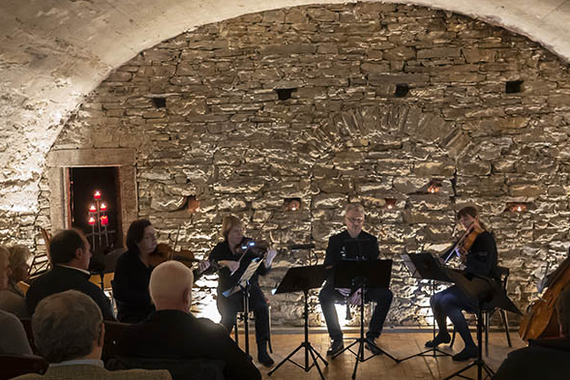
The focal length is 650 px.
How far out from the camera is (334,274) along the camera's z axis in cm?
504

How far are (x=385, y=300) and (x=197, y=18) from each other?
346 centimetres

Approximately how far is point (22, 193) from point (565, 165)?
5896 mm

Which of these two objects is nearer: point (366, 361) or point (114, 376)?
point (114, 376)

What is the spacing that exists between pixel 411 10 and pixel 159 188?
11.1 ft

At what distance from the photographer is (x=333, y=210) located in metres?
7.17

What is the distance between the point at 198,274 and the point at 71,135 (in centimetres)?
284

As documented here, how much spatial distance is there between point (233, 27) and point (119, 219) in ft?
8.57

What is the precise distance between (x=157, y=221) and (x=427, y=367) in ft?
11.4

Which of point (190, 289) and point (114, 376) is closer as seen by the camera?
point (114, 376)

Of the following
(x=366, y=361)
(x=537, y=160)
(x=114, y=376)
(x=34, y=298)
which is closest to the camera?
(x=114, y=376)

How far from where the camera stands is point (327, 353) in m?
5.94

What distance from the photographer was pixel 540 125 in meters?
6.97

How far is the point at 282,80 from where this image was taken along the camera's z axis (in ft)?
23.6

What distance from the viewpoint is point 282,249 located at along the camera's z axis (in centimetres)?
721

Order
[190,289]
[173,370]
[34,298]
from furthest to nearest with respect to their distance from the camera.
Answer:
[34,298], [190,289], [173,370]

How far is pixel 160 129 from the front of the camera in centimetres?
733

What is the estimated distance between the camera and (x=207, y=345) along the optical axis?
283 cm

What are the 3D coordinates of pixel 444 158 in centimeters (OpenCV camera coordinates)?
(174, -35, 704)

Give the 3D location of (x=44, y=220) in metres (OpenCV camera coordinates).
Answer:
(-2.74, 0.36, 7.41)

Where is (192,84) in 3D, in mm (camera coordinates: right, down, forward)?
(-1028, -1165, 7279)

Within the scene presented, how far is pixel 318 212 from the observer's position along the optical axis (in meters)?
7.19

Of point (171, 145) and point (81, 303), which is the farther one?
point (171, 145)
